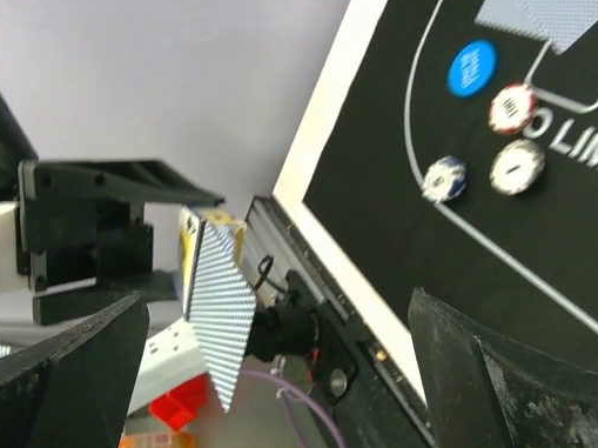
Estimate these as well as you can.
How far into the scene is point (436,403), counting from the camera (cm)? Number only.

12.1

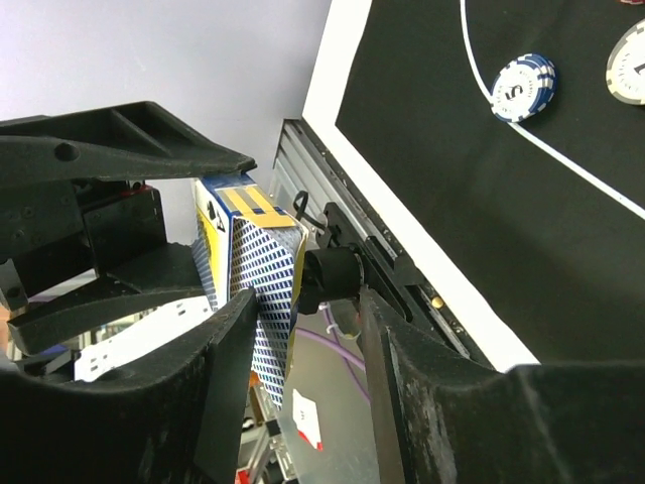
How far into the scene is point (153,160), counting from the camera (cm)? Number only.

18.1

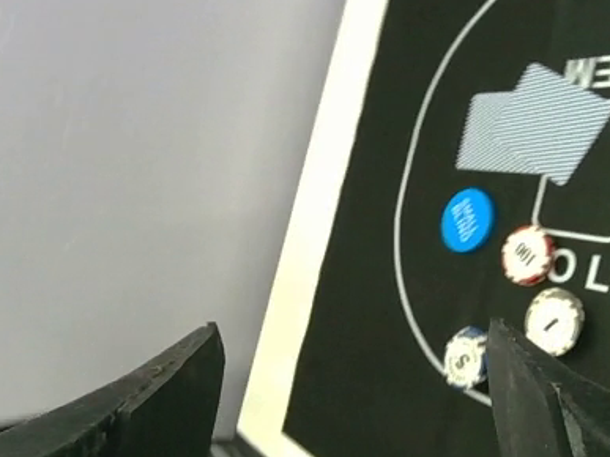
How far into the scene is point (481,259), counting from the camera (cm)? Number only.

45.8

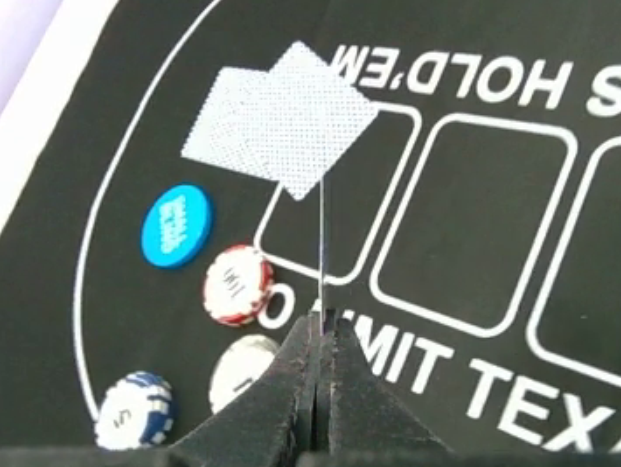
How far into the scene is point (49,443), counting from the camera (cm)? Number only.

40.2

